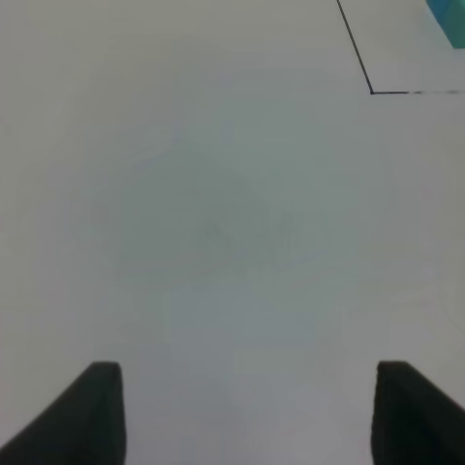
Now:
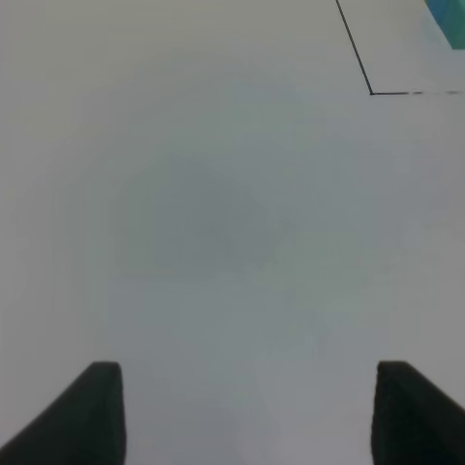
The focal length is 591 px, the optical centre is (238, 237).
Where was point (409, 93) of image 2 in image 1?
[409, 92]
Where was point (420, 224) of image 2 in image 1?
[419, 224]
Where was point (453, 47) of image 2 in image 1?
[454, 46]
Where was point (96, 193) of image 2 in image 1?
[96, 192]
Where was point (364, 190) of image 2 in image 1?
[364, 190]
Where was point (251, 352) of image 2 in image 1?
[250, 351]
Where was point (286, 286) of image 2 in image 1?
[286, 286]
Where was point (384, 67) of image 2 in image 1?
[384, 67]
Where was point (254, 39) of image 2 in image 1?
[254, 37]
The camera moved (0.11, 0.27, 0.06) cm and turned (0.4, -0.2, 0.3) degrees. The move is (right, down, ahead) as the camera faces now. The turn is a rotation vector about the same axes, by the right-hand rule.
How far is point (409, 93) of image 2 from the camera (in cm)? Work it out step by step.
Match in image 1: (409, 92)
Lens distortion: small
Without the rotation = (409, 92) rotated by (-0.4, 0.2, -0.3) degrees = (410, 95)
Disparity in y = 95 - 93 = 2 px, too small to triangulate
Depth by eye: about 54.7 cm
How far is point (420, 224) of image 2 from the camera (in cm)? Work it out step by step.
Match in image 1: (419, 224)
Lens distortion: small
Without the rotation = (419, 224) rotated by (-0.4, 0.2, -0.3) degrees = (421, 227)
Disparity in y = 227 - 224 = 3 px, too small to triangulate
Depth by eye: about 45.2 cm
